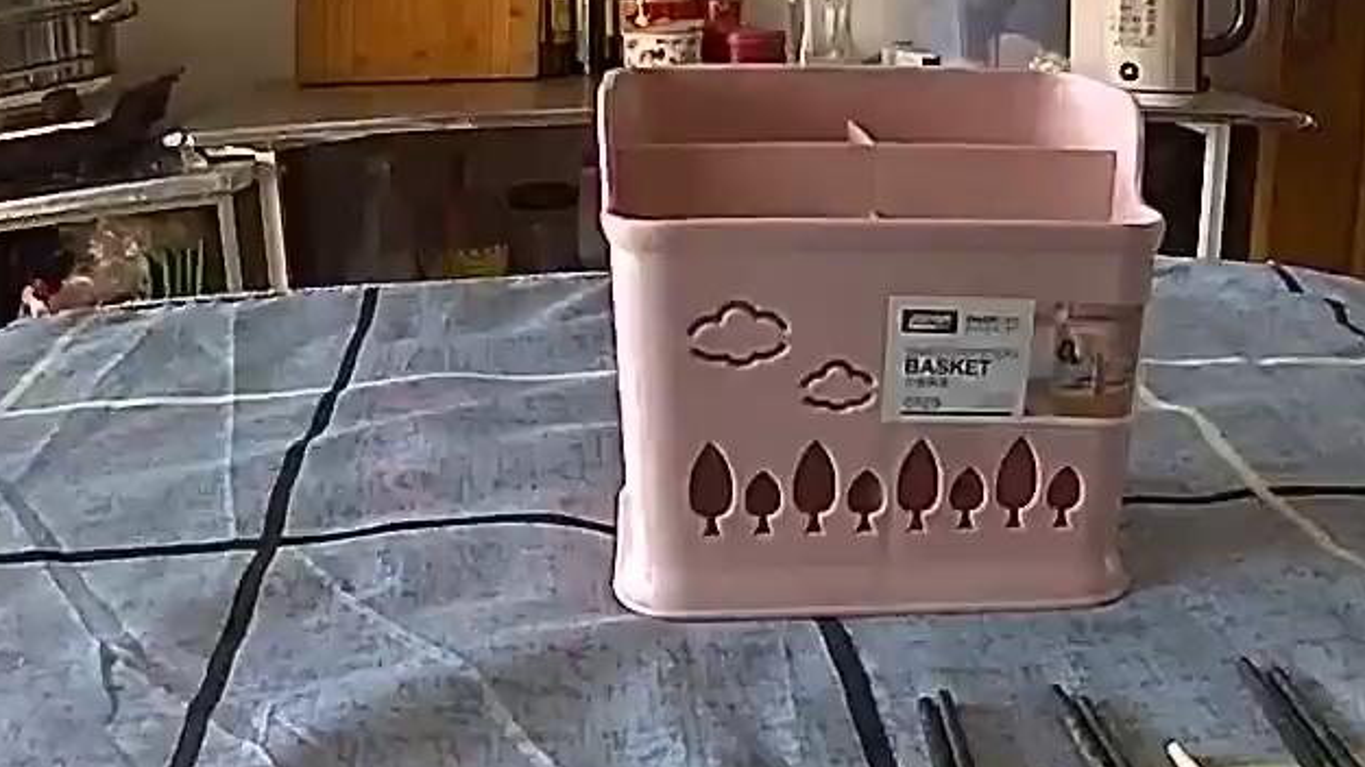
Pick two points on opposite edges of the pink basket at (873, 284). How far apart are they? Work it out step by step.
Actual span ≈ 13.8 cm
Edge pixels: (618, 342), (1139, 342)
Span in pixels = 1139 - 618 = 521 px
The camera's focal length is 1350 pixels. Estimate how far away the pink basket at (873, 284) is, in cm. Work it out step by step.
Depth = focal length × actual span / span in pixels = 1350 × 13.8 / 521 = 35.8 cm
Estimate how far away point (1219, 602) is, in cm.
36.0
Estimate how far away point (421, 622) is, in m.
0.360
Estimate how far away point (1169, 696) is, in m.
0.323
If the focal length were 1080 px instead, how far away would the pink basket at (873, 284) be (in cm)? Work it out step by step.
Depth = focal length × actual span / span in pixels = 1080 × 13.8 / 521 = 28.6 cm
